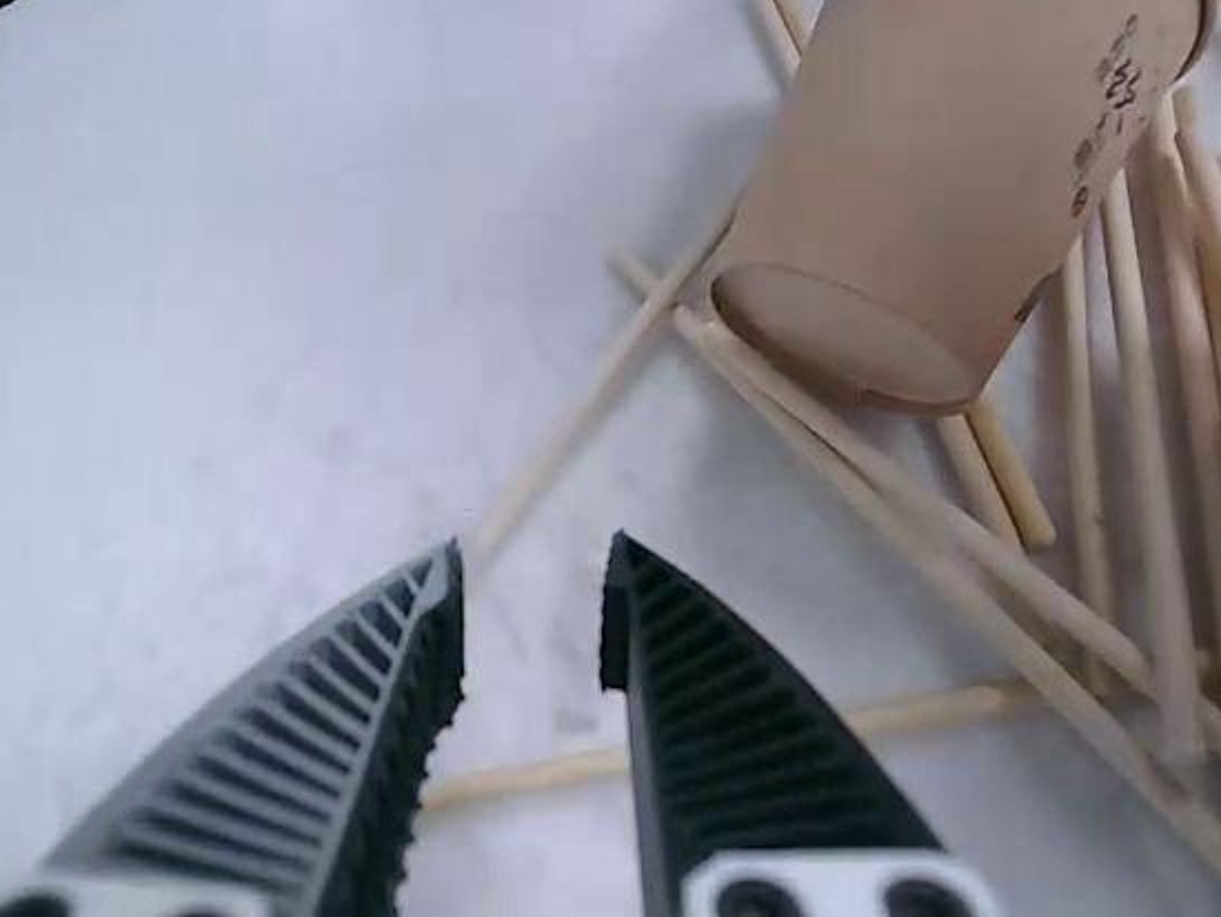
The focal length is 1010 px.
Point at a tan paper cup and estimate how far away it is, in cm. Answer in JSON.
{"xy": [1022, 1], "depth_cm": 15.5}
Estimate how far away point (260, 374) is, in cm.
23.7
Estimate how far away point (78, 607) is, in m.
0.223
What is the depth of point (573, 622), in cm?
19.4
